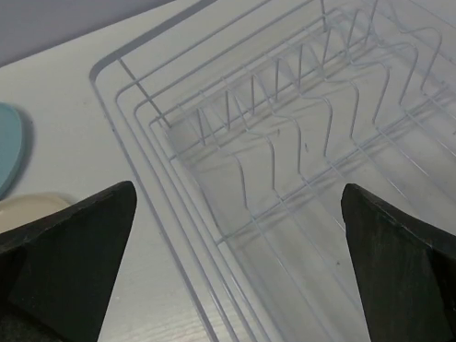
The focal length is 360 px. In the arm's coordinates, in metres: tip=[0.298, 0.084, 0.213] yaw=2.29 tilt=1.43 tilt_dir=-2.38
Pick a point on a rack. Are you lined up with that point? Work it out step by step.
Rack: pixel (333, 84)
Spot straight below the gripper: (307, 284)
Offset right in the image ≈ 0.047 m
Offset up in the image ≈ 0.216 m
Image right, in the arm's axes = (cos(yaw), sin(yaw)) = (cos(2.29), sin(2.29)) = (-0.659, 0.752)
Image up, in the arm's axes = (-sin(yaw), cos(yaw)) = (-0.752, -0.659)
Move = offset right × image right + offset up × image up = 0.047 × (-0.659, 0.752) + 0.216 × (-0.752, -0.659) = (-0.193, -0.107) m
New position = tip + move = (0.298, 0.084) + (-0.193, -0.107) = (0.105, -0.023) m
Distance to move = √((-0.193)² + (-0.107)²) = 0.221 m
Lined up (within 0.02 m)? 0.221 ≥ 0.02, so no
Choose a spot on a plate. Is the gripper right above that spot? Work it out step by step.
Plate: pixel (12, 213)
Spot straight below the gripper: (307, 284)
Offset right in the image ≈ -0.340 m
Offset up in the image ≈ 0.090 m
Image right, in the arm's axes = (cos(yaw), sin(yaw)) = (cos(2.29), sin(2.29)) = (-0.659, 0.752)
Image up, in the arm's axes = (-sin(yaw), cos(yaw)) = (-0.752, -0.659)
Move = offset right × image right + offset up × image up = -0.340 × (-0.659, 0.752) + 0.090 × (-0.752, -0.659) = (0.156, -0.315) m
New position = tip + move = (0.298, 0.084) + (0.156, -0.315) = (0.454, -0.231) m
Distance to move = √(0.156² + (-0.315)²) = 0.352 m
Lined up (within 0.02 m)? 0.352 ≥ 0.02, so no
